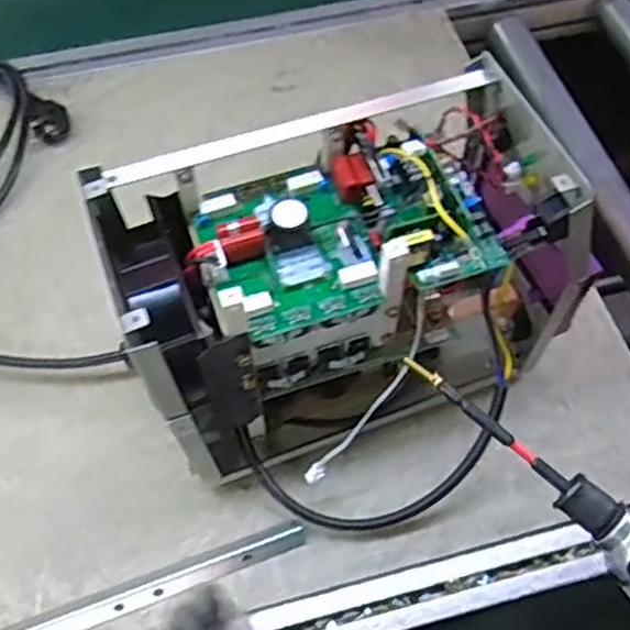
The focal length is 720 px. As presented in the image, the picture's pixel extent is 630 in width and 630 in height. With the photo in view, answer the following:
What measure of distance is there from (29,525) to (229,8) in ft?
2.56

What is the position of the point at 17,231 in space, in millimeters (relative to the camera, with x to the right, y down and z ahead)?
(-291, -82, 708)

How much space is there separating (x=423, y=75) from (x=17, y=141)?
44.3 cm

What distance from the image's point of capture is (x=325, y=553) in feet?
1.80

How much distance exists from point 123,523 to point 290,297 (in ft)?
0.81

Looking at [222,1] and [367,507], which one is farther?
[222,1]

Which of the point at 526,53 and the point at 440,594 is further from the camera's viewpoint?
the point at 526,53

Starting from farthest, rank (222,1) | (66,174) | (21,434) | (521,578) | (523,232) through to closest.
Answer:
(222,1) > (66,174) > (21,434) > (521,578) > (523,232)

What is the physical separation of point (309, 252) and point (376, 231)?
4.4 cm

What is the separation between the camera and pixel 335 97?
808mm

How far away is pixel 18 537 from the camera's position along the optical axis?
0.55 m

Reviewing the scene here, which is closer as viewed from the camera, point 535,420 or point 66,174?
point 535,420

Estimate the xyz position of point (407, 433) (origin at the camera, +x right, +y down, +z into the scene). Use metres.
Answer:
(0.077, 0.099, 0.603)

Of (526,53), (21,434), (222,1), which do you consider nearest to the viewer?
(21,434)

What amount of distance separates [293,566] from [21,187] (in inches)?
18.11

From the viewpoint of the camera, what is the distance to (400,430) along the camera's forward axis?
0.60 m

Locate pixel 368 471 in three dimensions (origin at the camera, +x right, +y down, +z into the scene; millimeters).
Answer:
(43, 125, 579)

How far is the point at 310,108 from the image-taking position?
80.1 centimetres

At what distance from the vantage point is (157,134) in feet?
2.54

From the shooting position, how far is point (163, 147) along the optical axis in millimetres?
767

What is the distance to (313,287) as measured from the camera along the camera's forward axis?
17.38 inches

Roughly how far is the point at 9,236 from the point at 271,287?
382 millimetres

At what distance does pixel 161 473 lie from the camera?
57.6 centimetres
